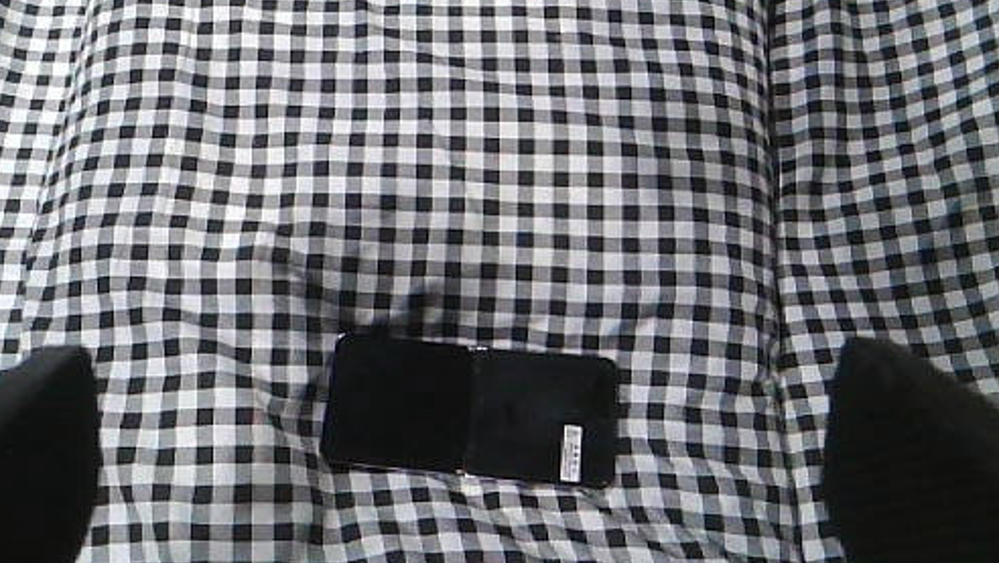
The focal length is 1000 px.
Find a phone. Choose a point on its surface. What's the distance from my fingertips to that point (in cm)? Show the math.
Where the fingertips would meet: at (468, 417), depth ≈ 12.0 cm
Phone: at (419, 405), depth ≈ 58.4 cm
Ahead = object depth − fingertip depth = 58.4 − 12.0 = 46.4 cm
Right of the fingertips ≈ -2.8 cm
Down from the fingertips ≈ 10.9 cm
Straight-line distance = √(ahead² + right² + down²) = √(46.4² + (-2.8)² + 10.9²) = 47.7 cm
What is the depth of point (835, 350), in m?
0.638
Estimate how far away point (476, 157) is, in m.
0.618
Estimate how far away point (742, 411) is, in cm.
57.7
